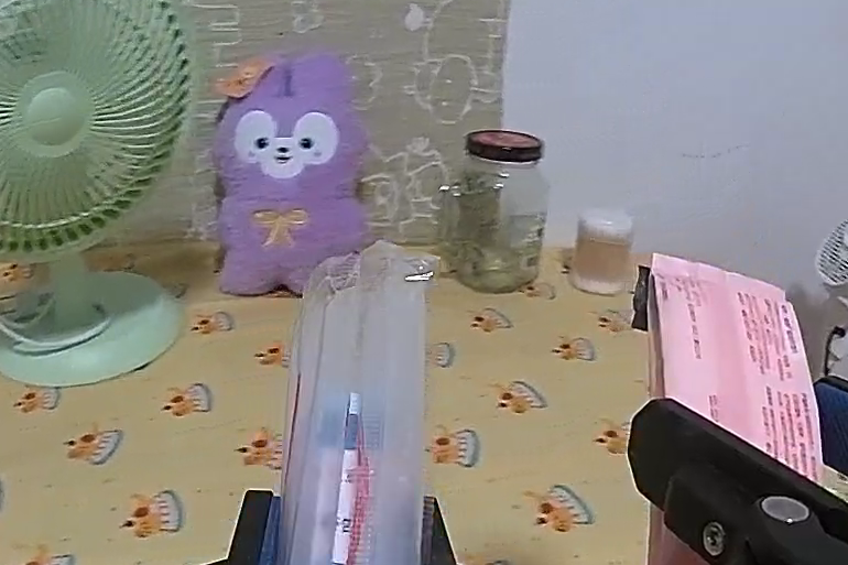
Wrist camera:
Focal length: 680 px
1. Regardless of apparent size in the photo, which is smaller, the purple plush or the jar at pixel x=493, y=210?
jar
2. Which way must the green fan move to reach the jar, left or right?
right
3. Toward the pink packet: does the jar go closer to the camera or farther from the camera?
closer
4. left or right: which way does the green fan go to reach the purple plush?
right
